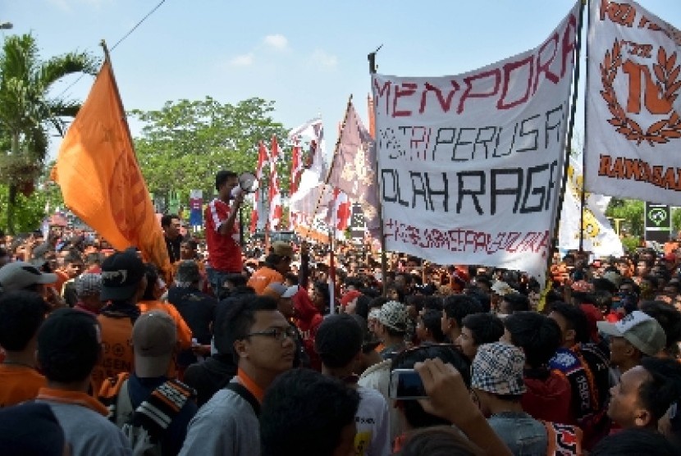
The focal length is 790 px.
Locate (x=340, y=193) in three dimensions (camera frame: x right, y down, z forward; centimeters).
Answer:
(-1, -70, 1623)

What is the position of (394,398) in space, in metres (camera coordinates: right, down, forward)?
(0.15, 0.49, 2.25)

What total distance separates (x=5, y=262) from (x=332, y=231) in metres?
5.43

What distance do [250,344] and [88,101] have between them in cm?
465

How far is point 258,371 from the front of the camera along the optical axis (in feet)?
10.3

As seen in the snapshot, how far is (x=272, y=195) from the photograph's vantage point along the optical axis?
64.7 feet

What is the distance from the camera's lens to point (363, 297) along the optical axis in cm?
736

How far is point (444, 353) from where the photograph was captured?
10.3ft

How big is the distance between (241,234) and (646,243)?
17.0 m

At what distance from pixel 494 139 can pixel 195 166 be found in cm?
4635

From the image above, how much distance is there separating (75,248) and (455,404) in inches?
435

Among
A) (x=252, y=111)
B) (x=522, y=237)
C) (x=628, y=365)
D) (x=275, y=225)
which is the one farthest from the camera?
(x=252, y=111)

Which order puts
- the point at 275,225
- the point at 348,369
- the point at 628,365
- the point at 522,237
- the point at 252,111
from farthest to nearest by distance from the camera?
1. the point at 252,111
2. the point at 275,225
3. the point at 522,237
4. the point at 628,365
5. the point at 348,369

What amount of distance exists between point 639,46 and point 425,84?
1902mm

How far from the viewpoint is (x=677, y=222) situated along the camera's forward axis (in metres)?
42.4

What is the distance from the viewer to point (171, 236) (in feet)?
29.7

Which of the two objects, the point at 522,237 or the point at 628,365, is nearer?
the point at 628,365

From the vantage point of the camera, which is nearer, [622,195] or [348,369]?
[348,369]

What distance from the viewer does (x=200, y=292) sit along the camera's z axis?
245 inches

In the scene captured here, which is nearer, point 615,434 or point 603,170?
point 615,434

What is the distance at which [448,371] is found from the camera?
2096 mm

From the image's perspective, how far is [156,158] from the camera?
53.0 metres

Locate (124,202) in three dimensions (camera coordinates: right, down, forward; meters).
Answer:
(-1.86, -0.22, 6.79)
